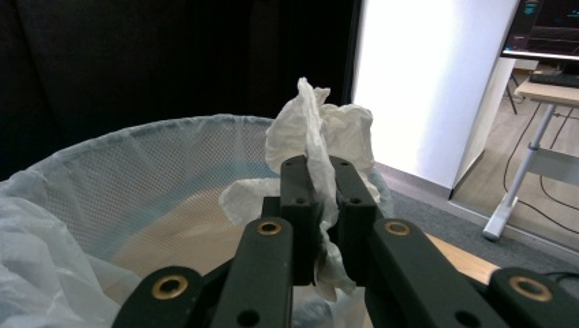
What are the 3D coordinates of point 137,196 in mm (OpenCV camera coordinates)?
(-141, 30, 275)

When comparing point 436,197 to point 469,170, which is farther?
point 469,170

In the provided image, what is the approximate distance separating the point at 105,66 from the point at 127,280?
111.7 cm

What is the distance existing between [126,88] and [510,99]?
372.4 centimetres

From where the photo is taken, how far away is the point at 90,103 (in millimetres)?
1115

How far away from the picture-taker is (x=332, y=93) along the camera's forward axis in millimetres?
1490

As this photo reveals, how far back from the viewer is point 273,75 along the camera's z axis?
1.54 meters

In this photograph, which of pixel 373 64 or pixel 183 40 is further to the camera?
pixel 373 64

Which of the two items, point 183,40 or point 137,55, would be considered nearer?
point 137,55

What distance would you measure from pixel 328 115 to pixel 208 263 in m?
0.25

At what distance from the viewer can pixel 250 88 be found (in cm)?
151.7

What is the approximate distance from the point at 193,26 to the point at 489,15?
4.308ft

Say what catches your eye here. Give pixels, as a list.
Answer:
- tissue (318, 129)

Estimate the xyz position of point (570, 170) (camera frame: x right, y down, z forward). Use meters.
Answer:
(1.340, 0.031, 1.406)

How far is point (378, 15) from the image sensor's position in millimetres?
1561

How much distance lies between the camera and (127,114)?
3.992ft

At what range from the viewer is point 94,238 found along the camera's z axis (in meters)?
0.24

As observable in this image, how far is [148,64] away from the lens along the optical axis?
3.918 ft
